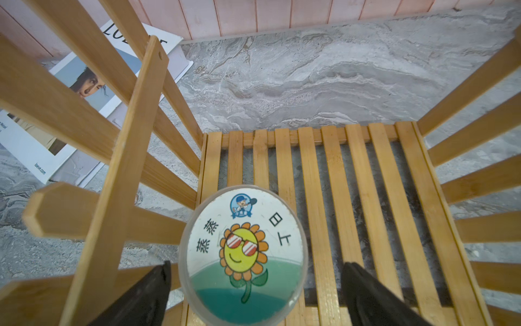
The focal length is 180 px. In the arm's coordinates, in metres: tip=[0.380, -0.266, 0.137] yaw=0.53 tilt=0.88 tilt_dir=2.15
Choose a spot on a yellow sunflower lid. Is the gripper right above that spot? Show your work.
Yellow sunflower lid: at (244, 253)
Where the gripper would land: (257, 267)
Offset right in the image ≈ -0.008 m
Offset up in the image ≈ 0.007 m
Image right, in the arm's axes = (cos(yaw), sin(yaw)) = (cos(0.53), sin(0.53)) = (0.863, 0.506)
Image up, in the arm's axes = (-sin(yaw), cos(yaw)) = (-0.506, 0.863)
Move = offset right · image right + offset up · image up = -0.008 · (0.863, 0.506) + 0.007 · (-0.506, 0.863) = (-0.010, 0.002) m
Target = tip + move = (0.380, -0.266) + (-0.010, 0.002) = (0.370, -0.264) m
Length of the move = √((-0.010)² + 0.002²) = 0.010 m
Lined up (within 0.02 m)? 0.010 < 0.02, so yes
